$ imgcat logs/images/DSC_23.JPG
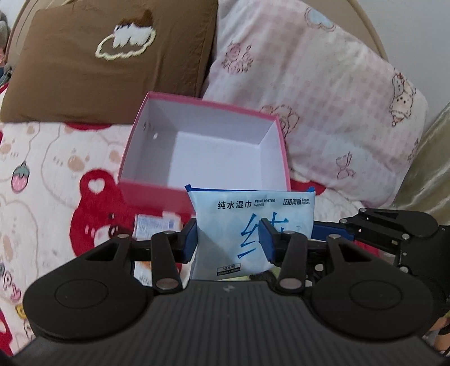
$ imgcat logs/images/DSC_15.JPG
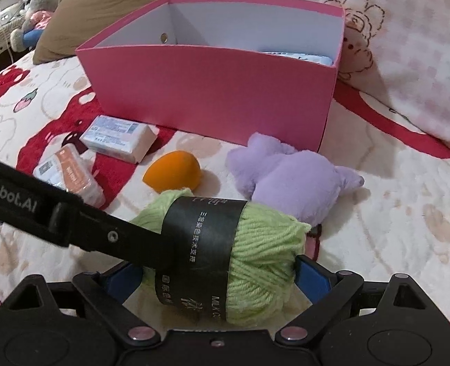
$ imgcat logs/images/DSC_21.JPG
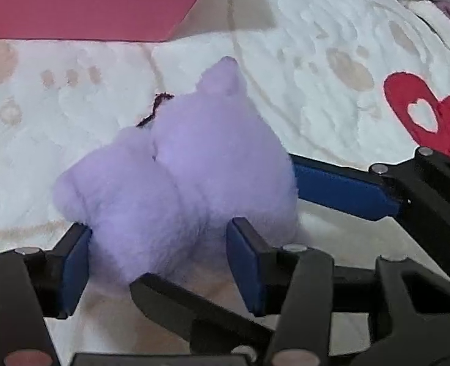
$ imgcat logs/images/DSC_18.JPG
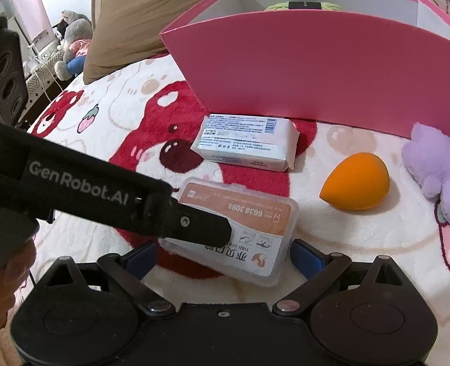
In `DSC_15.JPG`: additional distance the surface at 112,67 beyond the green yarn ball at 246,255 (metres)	0.123
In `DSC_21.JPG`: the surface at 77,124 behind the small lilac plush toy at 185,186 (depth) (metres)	0.065
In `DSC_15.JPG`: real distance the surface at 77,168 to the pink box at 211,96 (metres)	0.146
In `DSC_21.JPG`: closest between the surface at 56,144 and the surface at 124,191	surface at 124,191
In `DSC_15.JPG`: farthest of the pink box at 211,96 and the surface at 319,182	pink box at 211,96
